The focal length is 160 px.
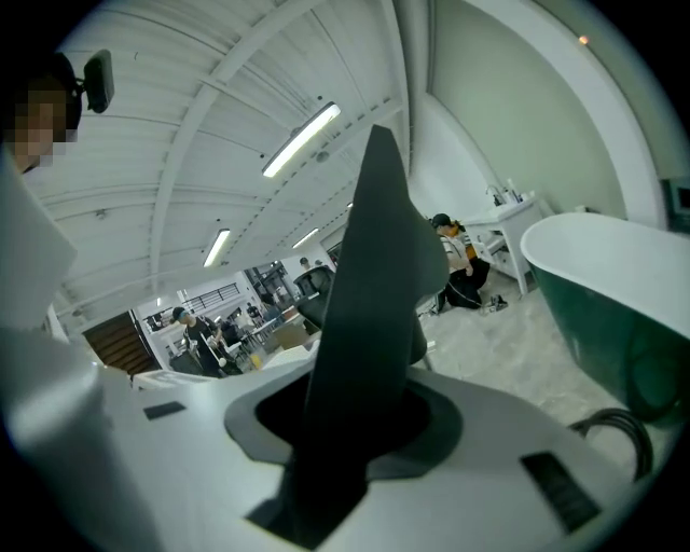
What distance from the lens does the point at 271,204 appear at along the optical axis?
2.848 m

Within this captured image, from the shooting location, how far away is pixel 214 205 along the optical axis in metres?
1.957

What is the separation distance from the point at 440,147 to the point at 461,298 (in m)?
2.389

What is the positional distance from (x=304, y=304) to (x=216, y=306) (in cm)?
532.8

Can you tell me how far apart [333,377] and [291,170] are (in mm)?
3103

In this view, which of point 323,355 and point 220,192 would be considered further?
point 220,192

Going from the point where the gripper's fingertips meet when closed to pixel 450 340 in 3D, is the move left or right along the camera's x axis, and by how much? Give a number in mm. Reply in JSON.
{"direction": "right", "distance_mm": 944}

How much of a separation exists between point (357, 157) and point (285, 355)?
3779 mm

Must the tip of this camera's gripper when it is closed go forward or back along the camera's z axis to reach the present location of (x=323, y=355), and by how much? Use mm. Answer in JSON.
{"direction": "back", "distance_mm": 44}

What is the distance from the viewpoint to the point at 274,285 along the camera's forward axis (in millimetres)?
4881

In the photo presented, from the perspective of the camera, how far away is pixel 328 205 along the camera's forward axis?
14.657ft

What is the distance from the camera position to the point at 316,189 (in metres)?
3.386

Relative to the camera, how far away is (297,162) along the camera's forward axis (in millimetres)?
2250

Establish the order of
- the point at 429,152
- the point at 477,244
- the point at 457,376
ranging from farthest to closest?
the point at 429,152
the point at 477,244
the point at 457,376

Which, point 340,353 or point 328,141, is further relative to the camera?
point 328,141

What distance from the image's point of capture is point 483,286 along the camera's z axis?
1646 millimetres

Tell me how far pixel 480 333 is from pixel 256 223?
13.116 ft

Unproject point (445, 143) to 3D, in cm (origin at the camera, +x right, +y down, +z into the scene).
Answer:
(146.8, -199.7, 179.2)

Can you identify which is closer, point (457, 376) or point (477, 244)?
point (457, 376)

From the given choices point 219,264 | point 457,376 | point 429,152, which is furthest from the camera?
point 219,264

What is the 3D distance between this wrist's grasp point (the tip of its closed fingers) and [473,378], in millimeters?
1262

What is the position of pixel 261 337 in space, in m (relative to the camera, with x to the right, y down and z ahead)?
(-2.657, 1.866, 4.547)

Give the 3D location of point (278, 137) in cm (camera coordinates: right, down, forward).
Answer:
(-86.1, -177.2, 158.4)

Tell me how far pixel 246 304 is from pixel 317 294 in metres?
5.062

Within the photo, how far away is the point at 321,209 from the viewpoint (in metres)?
4.523

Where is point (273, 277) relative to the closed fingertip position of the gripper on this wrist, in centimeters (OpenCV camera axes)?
(-230.4, -6.2, 473.2)

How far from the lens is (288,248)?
15.676 ft
